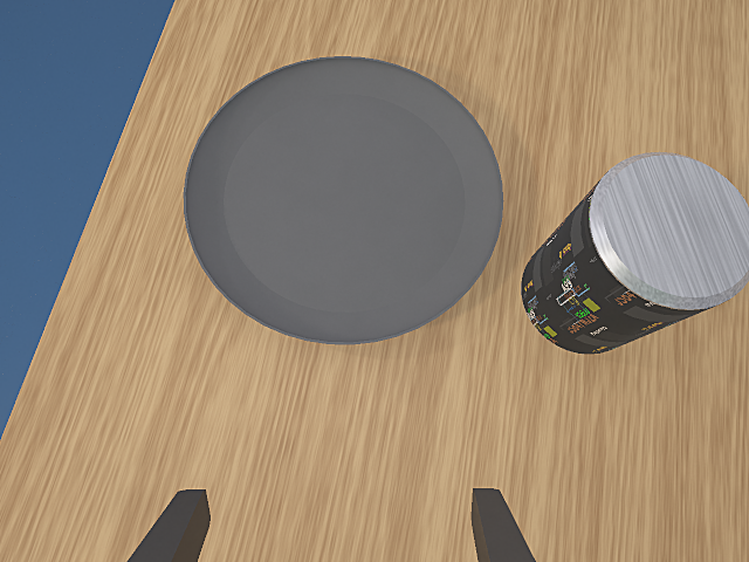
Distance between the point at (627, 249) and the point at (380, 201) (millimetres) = 162
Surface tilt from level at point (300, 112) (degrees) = 0
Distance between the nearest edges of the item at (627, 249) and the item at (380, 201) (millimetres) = 23
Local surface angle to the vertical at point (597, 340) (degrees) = 0
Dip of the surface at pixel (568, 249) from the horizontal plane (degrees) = 90
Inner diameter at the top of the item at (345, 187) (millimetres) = 194
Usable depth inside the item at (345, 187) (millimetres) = 11
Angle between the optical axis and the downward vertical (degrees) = 18
